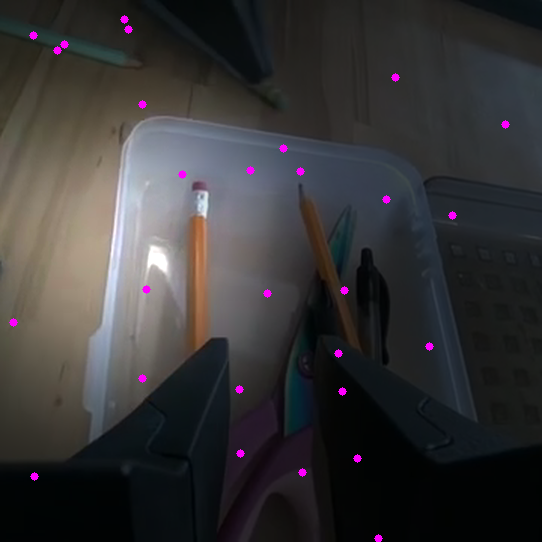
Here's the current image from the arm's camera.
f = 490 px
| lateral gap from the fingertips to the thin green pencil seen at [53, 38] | 10.1 cm to the left |
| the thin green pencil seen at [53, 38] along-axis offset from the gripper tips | 18.5 cm |
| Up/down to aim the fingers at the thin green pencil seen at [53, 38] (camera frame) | up |
